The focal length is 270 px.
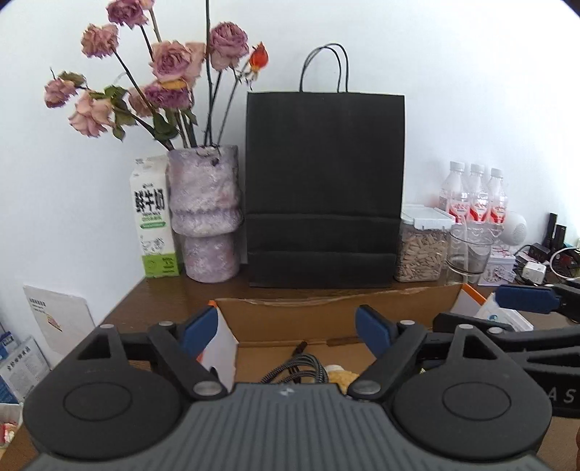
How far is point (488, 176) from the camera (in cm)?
48.1

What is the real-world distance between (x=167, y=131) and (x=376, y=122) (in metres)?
0.333

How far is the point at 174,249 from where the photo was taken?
0.485m

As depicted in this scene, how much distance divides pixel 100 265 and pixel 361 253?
65.8 centimetres

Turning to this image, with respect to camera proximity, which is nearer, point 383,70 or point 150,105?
point 150,105

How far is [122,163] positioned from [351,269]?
54.1 centimetres

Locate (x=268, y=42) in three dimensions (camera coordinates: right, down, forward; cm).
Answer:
(-3.9, -39.4, 42.6)

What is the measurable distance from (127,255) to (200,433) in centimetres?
67.6

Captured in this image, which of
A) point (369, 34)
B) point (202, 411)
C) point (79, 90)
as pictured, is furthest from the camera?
point (369, 34)

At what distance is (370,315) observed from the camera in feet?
0.394

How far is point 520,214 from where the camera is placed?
510 mm

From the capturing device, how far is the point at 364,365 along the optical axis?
0.285 meters

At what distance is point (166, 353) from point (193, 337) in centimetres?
3.8

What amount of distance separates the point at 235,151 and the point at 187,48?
0.198 metres

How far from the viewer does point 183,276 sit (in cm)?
50.1

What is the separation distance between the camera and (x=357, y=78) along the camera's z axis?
1.460 ft

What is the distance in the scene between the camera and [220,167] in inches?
16.25

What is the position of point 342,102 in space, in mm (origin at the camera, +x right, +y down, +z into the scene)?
(84, -217, 373)

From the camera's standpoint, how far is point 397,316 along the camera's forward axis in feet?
1.047

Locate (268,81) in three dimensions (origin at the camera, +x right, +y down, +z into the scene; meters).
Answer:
(-0.038, -0.310, 0.454)

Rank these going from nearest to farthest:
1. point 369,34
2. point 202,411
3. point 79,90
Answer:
point 202,411 < point 79,90 < point 369,34

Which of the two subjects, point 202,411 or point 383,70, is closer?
point 202,411

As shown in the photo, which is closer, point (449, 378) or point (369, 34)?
point (449, 378)
